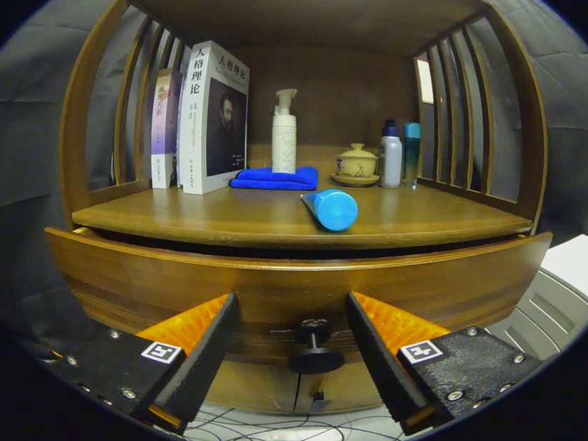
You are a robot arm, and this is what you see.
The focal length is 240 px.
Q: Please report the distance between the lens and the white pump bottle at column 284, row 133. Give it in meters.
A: Roughly 0.394 m from the viewpoint.
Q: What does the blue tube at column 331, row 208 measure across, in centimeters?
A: I'd estimate 3.6 cm.
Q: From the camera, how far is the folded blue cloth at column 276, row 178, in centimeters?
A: Approximately 36.7 cm.
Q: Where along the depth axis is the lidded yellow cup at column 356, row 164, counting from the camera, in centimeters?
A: The camera is 38.6 cm from the lidded yellow cup at column 356, row 164.
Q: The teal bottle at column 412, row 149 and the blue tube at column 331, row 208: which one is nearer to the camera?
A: The blue tube is nearer.
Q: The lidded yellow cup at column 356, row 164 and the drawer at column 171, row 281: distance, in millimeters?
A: Looks like 339 mm.
